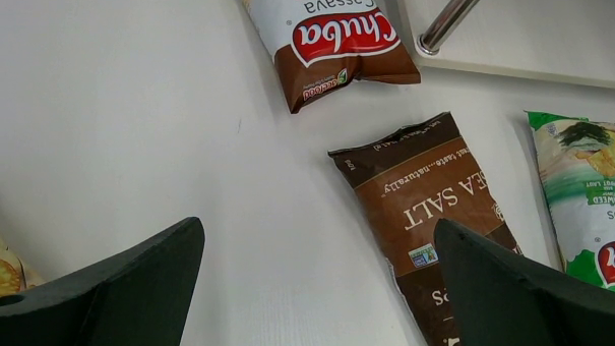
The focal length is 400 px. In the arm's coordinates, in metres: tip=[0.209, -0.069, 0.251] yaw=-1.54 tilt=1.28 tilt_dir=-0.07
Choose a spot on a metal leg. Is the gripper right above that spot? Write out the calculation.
Metal leg: pixel (439, 35)
Going straight down, the gripper lands at: (242, 294)
Error right in the image ≈ 0.183 m
Error up in the image ≈ 0.279 m
Image right, in the arm's axes = (cos(yaw), sin(yaw)) = (cos(-1.54), sin(-1.54)) = (0.031, -1.000)
Image up, in the arm's axes = (-sin(yaw), cos(yaw)) = (1.000, 0.031)
Move = error right × image right + error up × image up = 0.183 × (0.031, -1.000) + 0.279 × (1.000, 0.031) = (0.285, -0.174) m
Target = tip + move = (0.209, -0.069) + (0.285, -0.174) = (0.494, -0.243) m
Distance to move = √(0.285² + (-0.174)²) = 0.334 m
Lined up (within 0.02 m)? 0.334 ≥ 0.02, so no
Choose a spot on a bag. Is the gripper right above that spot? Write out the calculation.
Bag: pixel (323, 30)
Going straight down, the gripper lands at: (242, 294)
Error right in the image ≈ 0.052 m
Error up in the image ≈ 0.263 m
Image right, in the arm's axes = (cos(yaw), sin(yaw)) = (cos(-1.54), sin(-1.54)) = (0.031, -1.000)
Image up, in the arm's axes = (-sin(yaw), cos(yaw)) = (1.000, 0.031)
Move = error right × image right + error up × image up = 0.052 × (0.031, -1.000) + 0.263 × (1.000, 0.031) = (0.265, -0.044) m
Target = tip + move = (0.209, -0.069) + (0.265, -0.044) = (0.474, -0.113) m
Distance to move = √(0.265² + (-0.044)²) = 0.269 m
Lined up (within 0.02 m)? 0.269 ≥ 0.02, so no
